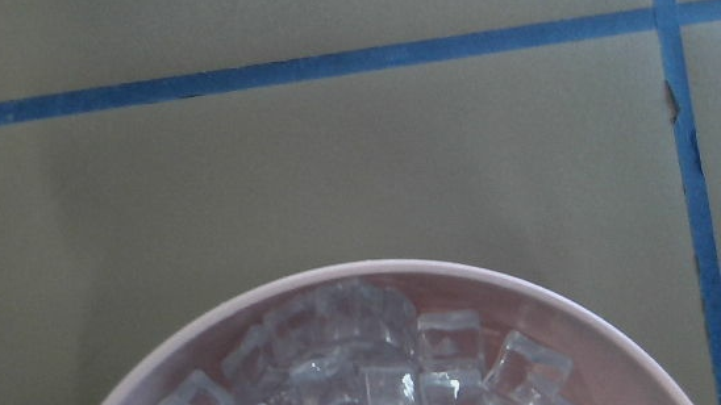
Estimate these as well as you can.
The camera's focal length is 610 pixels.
> How wide does the hand have to open to take the ice at pixel 450,342?
2.3 centimetres
> Range to the ice at pixel 450,342?
A) 21.2 centimetres
B) 37.9 centimetres
A) 21.2 centimetres
